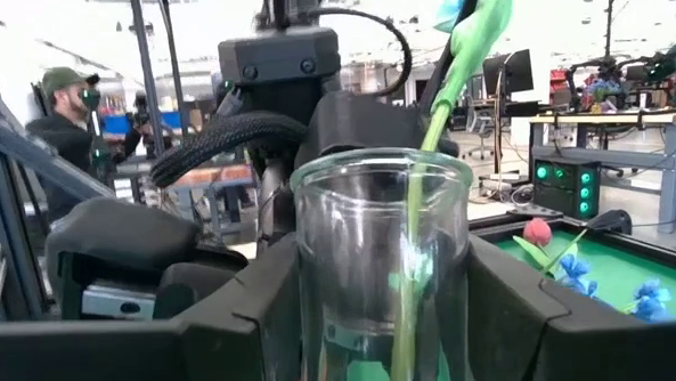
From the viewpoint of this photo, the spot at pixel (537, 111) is 3.397 meters away.
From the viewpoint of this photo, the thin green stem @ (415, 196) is 0.085 meters away.
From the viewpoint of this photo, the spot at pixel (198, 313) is 0.061 meters away.
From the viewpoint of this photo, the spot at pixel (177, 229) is 0.130 meters away.
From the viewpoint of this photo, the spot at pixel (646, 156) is 2.590 meters away.
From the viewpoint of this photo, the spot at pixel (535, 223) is 0.518 meters away.
